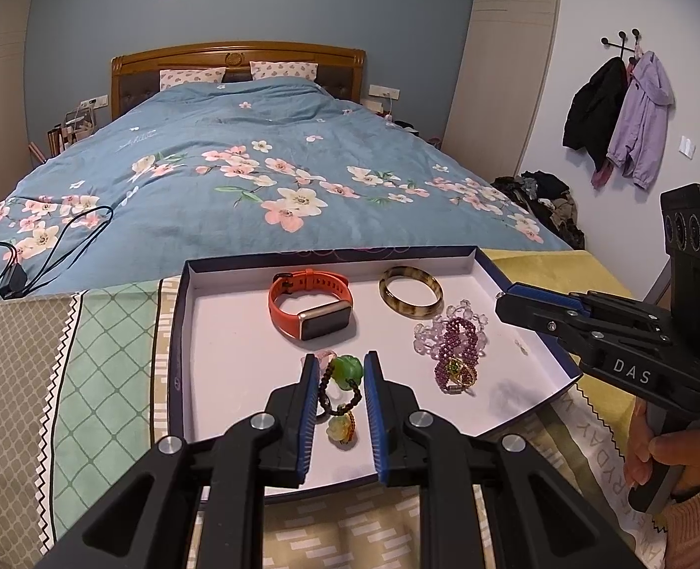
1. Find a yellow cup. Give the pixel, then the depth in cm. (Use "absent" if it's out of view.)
absent
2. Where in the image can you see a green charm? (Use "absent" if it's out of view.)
(346,372)
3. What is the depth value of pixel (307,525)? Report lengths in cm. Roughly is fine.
13
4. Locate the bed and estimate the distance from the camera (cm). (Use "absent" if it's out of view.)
(237,177), 53 cm
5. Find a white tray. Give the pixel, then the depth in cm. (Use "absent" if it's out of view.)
(217,320), 22 cm
